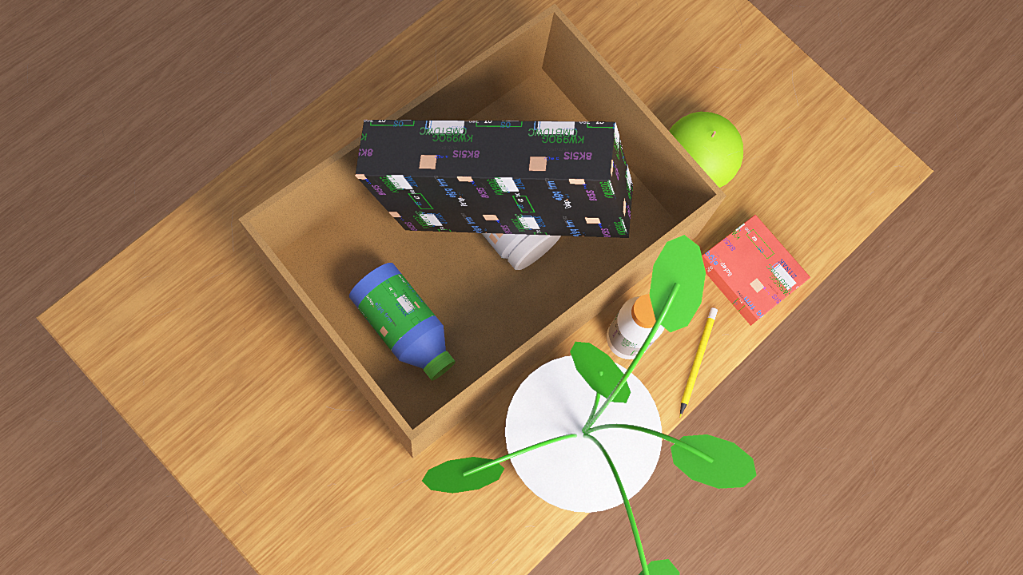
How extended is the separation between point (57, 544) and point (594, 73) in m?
1.379

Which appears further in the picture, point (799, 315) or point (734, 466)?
point (799, 315)

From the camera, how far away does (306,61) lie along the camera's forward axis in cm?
218.2

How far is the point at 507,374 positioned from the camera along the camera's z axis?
1.003 metres

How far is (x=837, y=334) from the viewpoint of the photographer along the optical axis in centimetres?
210.1

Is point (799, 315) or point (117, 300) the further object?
point (799, 315)

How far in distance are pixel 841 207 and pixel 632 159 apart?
0.784 feet

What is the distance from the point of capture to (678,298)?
2.348ft

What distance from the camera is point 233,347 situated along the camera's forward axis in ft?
3.463

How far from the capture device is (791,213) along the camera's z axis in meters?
1.144

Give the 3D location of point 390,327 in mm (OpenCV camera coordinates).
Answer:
(-117, 38, 1020)

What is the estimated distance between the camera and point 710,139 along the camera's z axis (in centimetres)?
107.6

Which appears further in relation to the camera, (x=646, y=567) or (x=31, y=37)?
(x=31, y=37)

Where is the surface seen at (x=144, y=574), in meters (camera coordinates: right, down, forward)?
(-0.652, 0.510, 1.872)

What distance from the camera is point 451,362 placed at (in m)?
1.029

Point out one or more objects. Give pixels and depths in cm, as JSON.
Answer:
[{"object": "box", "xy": [499, 176], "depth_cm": 90.1}, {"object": "bottle", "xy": [403, 320], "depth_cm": 101.7}]

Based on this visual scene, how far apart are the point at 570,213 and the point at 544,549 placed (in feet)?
1.076

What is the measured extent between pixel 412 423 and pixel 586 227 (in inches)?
10.22
